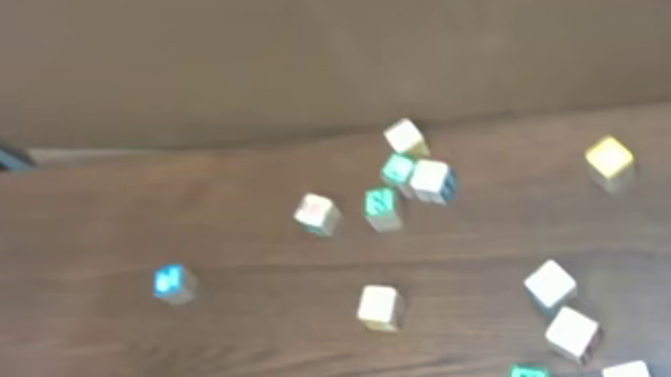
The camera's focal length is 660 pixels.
is point x=137, y=292 closer than 60 centimetres to the camera
no
Along the viewing direction, how far away is point x=296, y=70, in cm? Round it. Don't use digits.
sixty-nine centimetres
Any idea how far point x=137, y=292 is from point x=282, y=375, in cm? Round it. Don't use digits.
twenty-three centimetres
does point x=317, y=145 sit further than 36 centimetres away from the lens
yes
I'd like to know which is nearer the camera: point x=253, y=84 or point x=282, y=375.
point x=282, y=375
At what distance from the camera does point x=235, y=214 appear, in cm? Round it. Don't use digits.
seventy-six centimetres
Is point x=488, y=168 more than 37 centimetres from where the picture was taken?
yes
